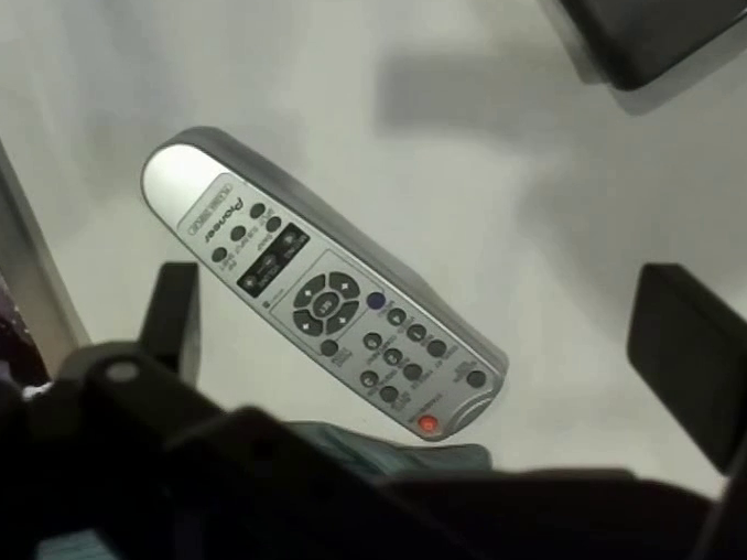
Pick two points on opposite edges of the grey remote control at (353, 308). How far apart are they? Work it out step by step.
True span ~ 16.5 cm
Edges: (156, 151), (480, 410)
Span in the image = sqrt((480 - 156)**2 + (410 - 151)**2) = 415 px
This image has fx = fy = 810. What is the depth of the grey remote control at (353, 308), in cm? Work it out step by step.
Depth = focal length * true span / span in the image = 810 * 16.5 / 415 = 32.2 cm
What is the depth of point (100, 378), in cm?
11.3
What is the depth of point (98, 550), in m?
0.317
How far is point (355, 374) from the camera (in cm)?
32.5
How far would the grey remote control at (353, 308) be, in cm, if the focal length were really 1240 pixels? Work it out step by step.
Depth = focal length * true span / span in the image = 1240 * 16.5 / 415 = 49.3 cm
